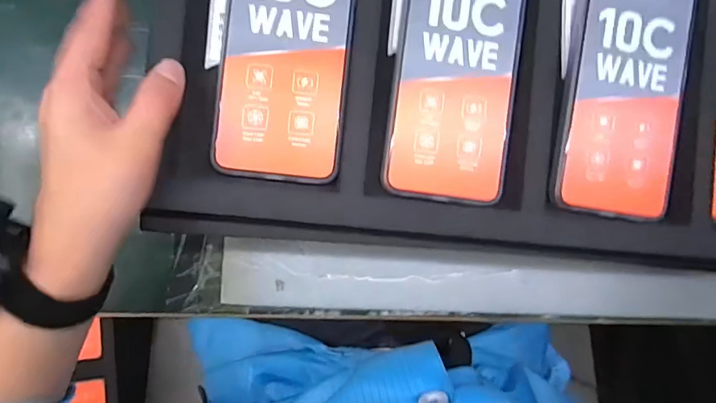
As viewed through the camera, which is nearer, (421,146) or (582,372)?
(421,146)

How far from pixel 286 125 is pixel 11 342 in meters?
0.188

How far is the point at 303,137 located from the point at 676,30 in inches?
10.54

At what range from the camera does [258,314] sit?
15.75 inches

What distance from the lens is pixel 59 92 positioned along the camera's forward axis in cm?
21.9

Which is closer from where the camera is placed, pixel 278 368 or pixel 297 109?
pixel 297 109

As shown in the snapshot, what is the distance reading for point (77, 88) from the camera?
223mm

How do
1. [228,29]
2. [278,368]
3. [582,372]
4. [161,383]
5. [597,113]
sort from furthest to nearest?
[582,372] → [161,383] → [278,368] → [597,113] → [228,29]

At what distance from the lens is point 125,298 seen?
0.358 m

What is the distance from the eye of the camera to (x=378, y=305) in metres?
0.412

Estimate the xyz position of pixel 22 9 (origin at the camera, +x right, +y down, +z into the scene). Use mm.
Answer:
(-286, -164, 372)

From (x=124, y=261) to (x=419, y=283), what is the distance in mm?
250

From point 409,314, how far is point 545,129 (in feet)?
0.673

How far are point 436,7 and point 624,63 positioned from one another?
135 millimetres

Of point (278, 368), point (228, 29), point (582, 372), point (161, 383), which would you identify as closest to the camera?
point (228, 29)

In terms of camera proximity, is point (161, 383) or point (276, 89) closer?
point (276, 89)

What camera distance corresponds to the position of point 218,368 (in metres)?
0.519

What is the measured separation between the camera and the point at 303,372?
0.449 metres

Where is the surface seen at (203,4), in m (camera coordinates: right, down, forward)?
(-0.098, -0.125, 0.281)

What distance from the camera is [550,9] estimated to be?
0.994ft

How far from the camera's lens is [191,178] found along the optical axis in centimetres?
27.8

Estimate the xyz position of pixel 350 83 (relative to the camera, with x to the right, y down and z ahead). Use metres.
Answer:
(-0.005, -0.074, 0.282)

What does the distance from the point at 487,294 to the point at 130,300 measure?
30.8cm
